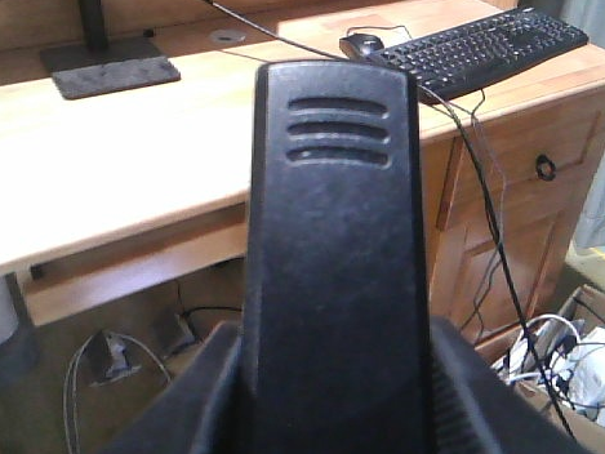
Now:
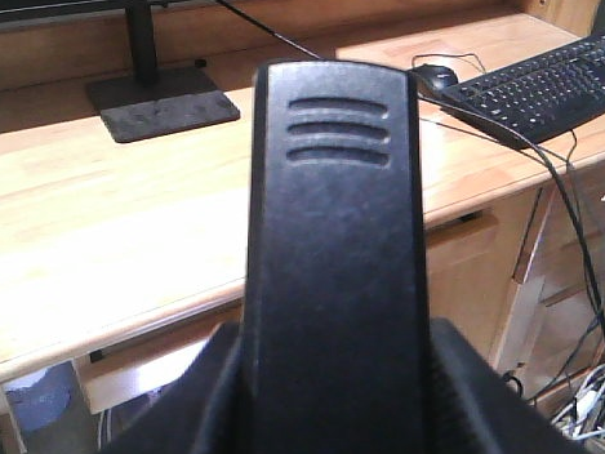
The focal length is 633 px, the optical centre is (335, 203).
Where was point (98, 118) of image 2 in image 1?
[50, 79]
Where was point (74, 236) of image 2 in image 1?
[20, 174]
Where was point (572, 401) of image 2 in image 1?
[506, 352]
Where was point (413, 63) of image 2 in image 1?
[347, 33]
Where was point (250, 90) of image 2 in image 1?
[195, 58]
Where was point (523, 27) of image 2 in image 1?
[455, 4]
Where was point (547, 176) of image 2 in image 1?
[453, 127]
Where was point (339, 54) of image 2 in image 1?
[281, 27]
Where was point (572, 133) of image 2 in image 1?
[481, 91]
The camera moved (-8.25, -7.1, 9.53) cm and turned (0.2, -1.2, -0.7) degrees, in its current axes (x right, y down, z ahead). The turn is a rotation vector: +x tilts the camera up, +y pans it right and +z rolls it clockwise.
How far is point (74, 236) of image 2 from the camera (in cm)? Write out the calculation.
Same point in image 1: (20, 174)
Lens distortion: small
Without the rotation = (20, 174) rotated by (-0.2, 1.2, 0.7) degrees = (37, 173)
Parallax in y = 173 - 236 = -63 px
Pixels from centre = 173 - 203 = -30 px
Depth = (focal length * move down - pixels from centre * move ahead) / parallax = (633 * (-7.1) - (-30) * 9.53) / (-63) = (-4494.3 - (-285.9)) / (-63) = -4208.4 / (-63) = 66.8 cm
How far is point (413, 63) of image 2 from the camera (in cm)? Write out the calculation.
Same point in image 1: (347, 33)
Lens distortion: small
Without the rotation = (347, 33) rotated by (-0.2, 1.2, 0.7) degrees = (362, 35)
Parallax in x = 362 - 413 = -51 px
Pixels from centre = 362 - 335 = 27 px
Depth = (focal length * move right - pixels from centre * move ahead) / parallax = (633 * (-8.25) - 27 * 9.53) / (-51) = (-5222.25 - 257.31) / (-51) = -5479.56 / (-51) = 107.4 cm
